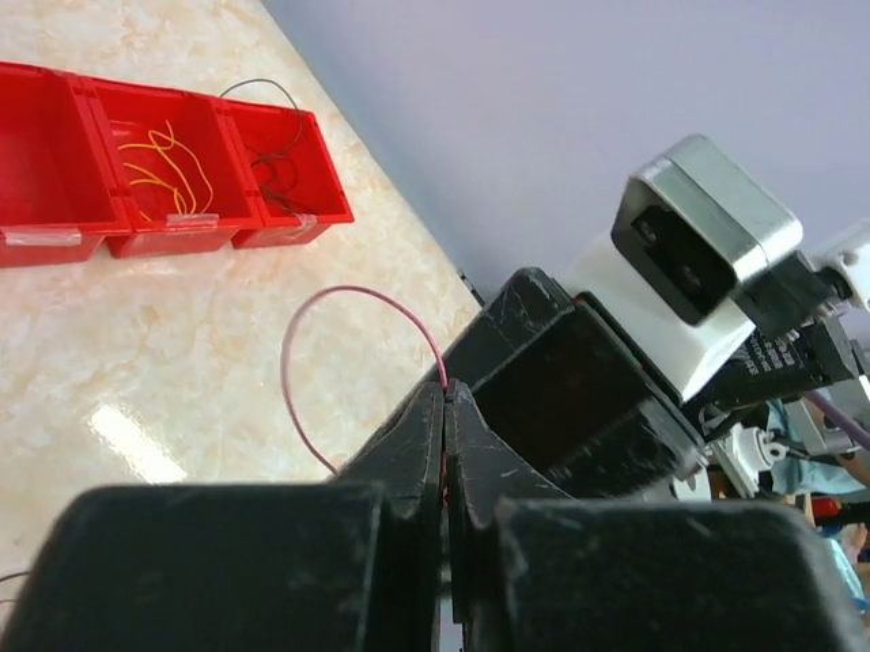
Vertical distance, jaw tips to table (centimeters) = 39
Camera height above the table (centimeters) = 49
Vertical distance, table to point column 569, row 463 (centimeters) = 40
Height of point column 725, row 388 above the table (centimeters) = 43
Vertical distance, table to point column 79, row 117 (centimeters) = 8
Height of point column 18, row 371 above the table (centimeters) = 0
